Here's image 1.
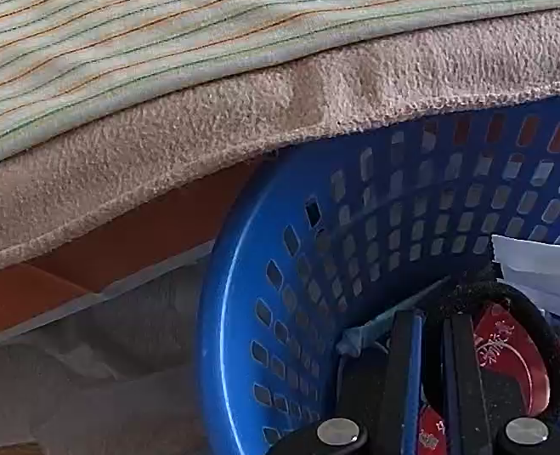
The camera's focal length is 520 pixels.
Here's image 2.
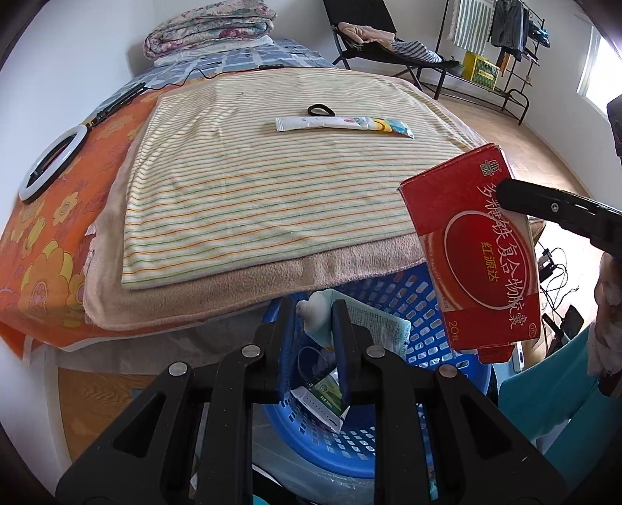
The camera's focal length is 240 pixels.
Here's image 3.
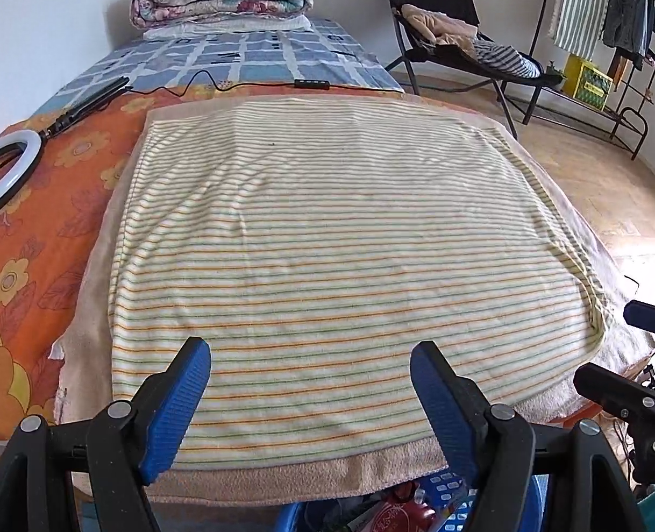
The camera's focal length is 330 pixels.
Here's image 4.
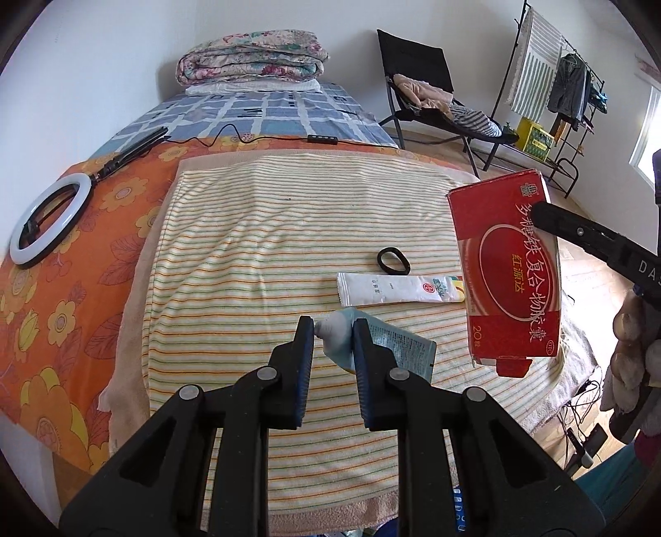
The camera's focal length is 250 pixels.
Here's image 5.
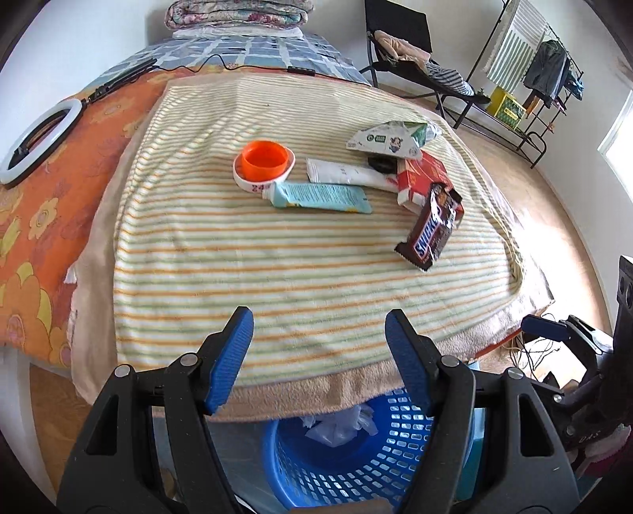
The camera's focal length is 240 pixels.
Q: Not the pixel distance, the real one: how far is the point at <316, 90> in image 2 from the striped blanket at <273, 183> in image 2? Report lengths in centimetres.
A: 27.7cm
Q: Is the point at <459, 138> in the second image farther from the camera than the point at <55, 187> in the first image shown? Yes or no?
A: Yes
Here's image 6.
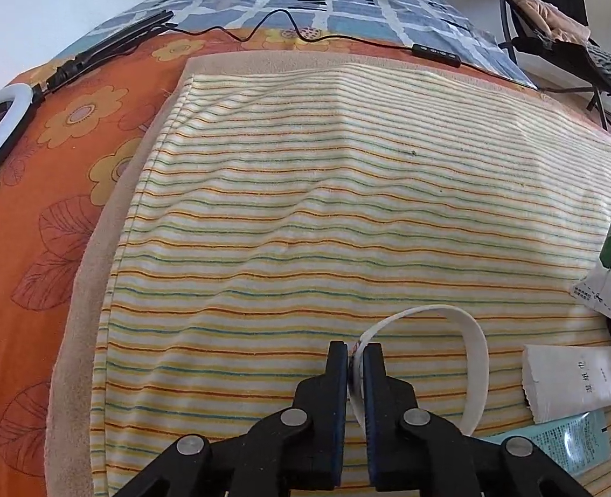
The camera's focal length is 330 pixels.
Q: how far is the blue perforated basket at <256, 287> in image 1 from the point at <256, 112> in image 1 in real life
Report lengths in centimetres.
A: 8.6cm
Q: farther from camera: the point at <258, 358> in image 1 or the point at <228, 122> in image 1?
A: The point at <258, 358> in image 1
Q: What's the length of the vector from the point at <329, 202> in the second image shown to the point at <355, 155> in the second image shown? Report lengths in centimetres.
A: 8.5cm
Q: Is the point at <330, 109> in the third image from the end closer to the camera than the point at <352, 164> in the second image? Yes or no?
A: No
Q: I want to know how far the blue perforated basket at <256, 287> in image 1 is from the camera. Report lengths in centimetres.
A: 21.0cm
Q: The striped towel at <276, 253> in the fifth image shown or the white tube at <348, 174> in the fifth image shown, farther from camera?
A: The white tube
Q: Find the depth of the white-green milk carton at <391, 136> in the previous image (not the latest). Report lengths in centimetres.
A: 26.0cm
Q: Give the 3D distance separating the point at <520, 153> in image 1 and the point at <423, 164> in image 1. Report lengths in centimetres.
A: 5.4cm
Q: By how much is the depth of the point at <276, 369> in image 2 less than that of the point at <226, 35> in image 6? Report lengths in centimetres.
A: 29.5cm
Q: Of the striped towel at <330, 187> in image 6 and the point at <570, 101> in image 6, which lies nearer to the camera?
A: The striped towel at <330, 187> in image 6
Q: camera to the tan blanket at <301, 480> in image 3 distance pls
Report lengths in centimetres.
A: 18.0cm
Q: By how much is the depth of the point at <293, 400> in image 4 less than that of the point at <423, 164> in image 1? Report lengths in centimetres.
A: 20.0cm
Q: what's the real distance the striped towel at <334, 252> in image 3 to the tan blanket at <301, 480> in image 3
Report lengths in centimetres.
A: 18.9cm
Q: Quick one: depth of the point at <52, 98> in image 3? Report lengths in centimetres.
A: 61.4cm
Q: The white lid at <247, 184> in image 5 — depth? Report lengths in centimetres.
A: 21.4cm
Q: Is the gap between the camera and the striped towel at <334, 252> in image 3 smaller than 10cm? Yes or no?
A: No
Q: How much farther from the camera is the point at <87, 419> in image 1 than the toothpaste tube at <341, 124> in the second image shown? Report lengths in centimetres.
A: 13.7cm
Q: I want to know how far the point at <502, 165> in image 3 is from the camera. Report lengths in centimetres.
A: 44.8cm
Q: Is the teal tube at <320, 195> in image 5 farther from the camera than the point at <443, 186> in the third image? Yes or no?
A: No
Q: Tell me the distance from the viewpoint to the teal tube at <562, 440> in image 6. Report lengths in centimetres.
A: 9.9cm
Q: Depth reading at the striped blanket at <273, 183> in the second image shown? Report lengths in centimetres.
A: 22.8cm
